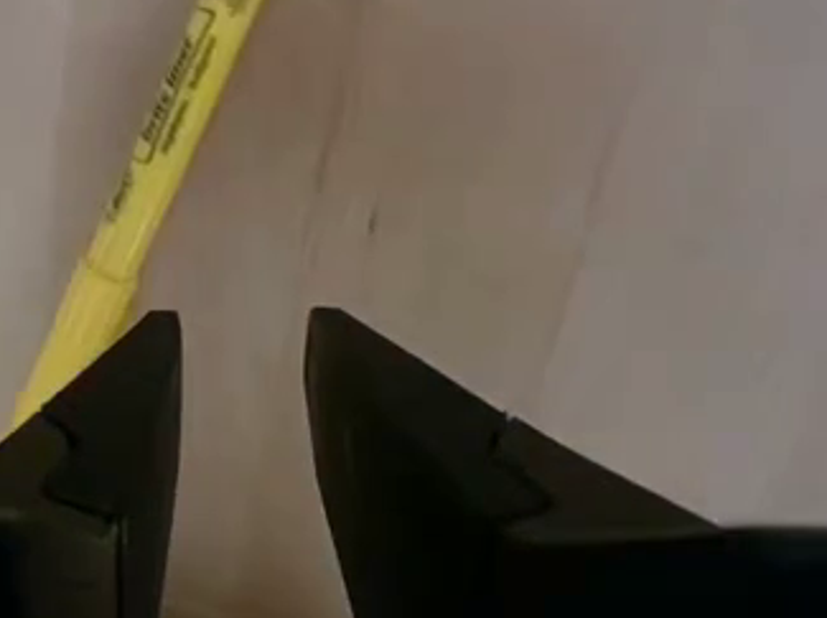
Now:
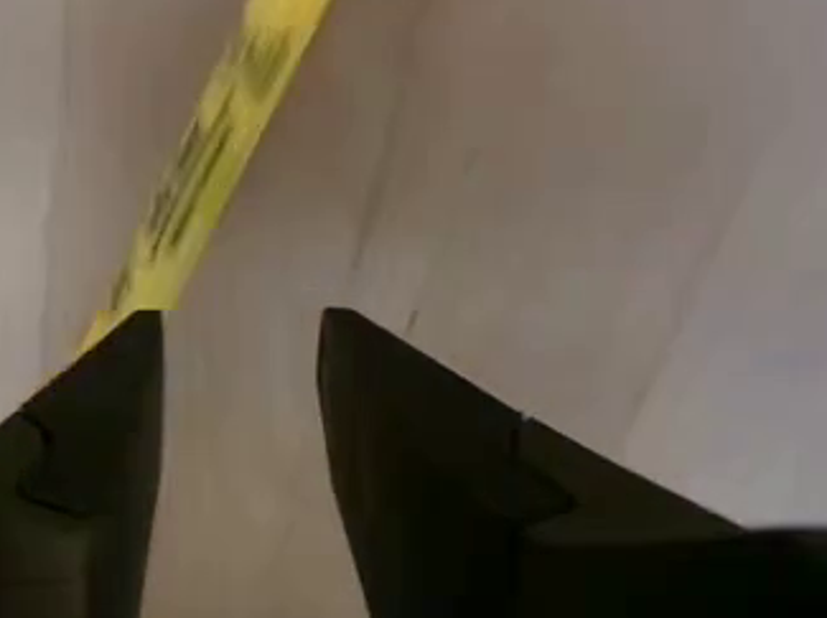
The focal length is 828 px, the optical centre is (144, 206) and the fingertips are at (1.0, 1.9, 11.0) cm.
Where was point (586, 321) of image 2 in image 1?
[512, 229]
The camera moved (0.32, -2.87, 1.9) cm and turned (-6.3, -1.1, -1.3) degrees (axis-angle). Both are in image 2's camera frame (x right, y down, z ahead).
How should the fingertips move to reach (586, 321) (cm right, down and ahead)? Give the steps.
Same point in image 1: (512, 229)
Lens distortion: small
Without the rotation = (512, 229) rotated by (6.3, 1.1, 1.3) degrees = (533, 146)
Parallax in y = 146 - 321 = -175 px
Pixels from centre = 146 - 206 = -60 px
Depth = (focal length * move down - pixels from centre * move ahead) / parallax = (828 * (-2.87) - (-60) * 1.9) / (-175) = (-2376.36 - (-114)) / (-175) = -2262.36 / (-175) = 12.9 cm
Right of the camera = (x - centre x) * depth / focal length = (586 - 144) * 12.9 / 828 = 6.9 cm
Down from the camera = (y - centre y) * depth / focal length = (321 - 206) * 12.9 / 828 = 1.8 cm
Offset = (right, down, depth) - fingertips = (6.9, 1.8, 12.9) - (1.0, 1.9, 11.0) = (5.9, -0.1, 1.9) cm
Between the fingers? no
